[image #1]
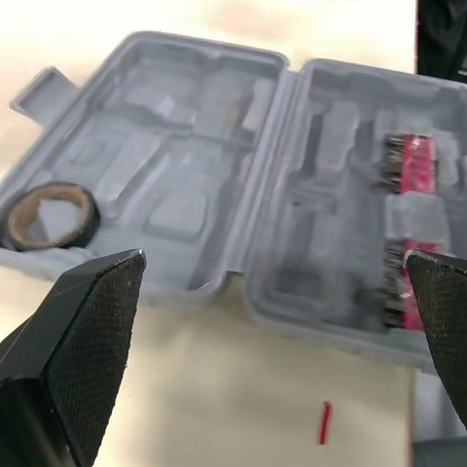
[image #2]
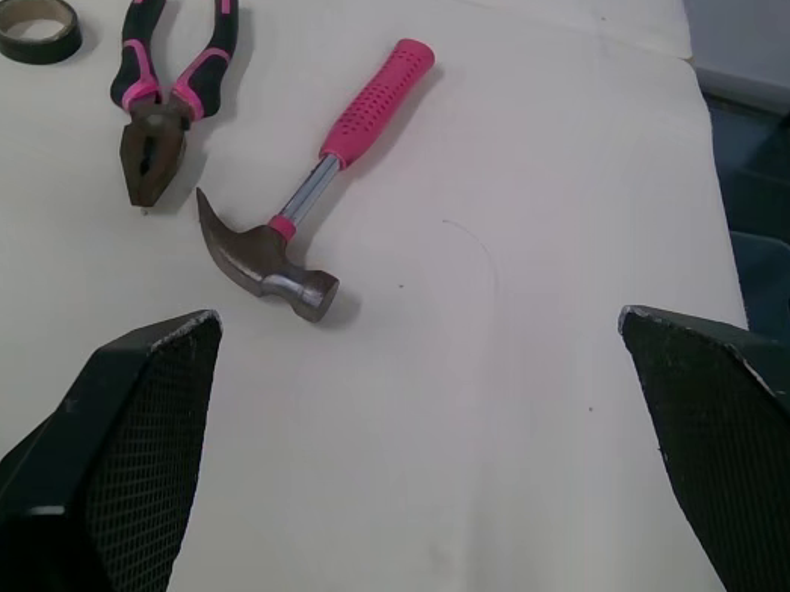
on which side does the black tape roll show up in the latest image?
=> Left
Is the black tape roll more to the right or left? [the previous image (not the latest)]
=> Left
